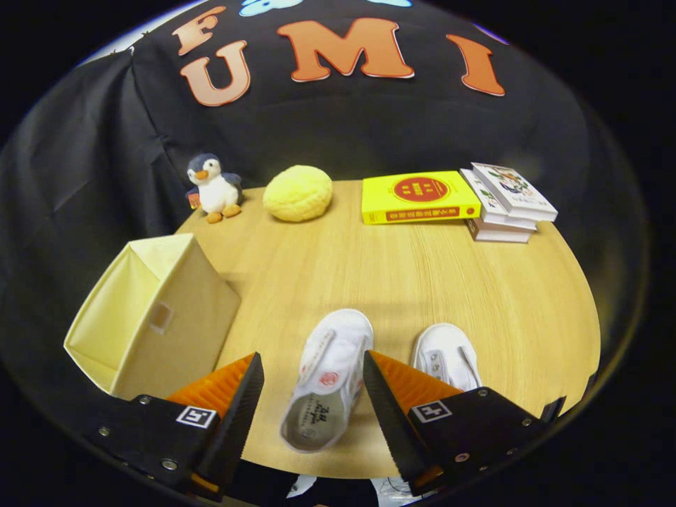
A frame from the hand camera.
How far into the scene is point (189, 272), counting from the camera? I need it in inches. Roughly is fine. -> Roughly 10 in.
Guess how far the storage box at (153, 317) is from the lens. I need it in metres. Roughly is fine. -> Looks like 0.19 m.
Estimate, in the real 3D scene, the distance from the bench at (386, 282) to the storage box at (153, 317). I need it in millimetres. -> About 351 mm.
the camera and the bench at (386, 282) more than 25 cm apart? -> yes
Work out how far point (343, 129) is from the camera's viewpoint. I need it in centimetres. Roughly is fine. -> That's 63 cm.
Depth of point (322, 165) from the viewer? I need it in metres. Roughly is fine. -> The depth is 0.74 m.
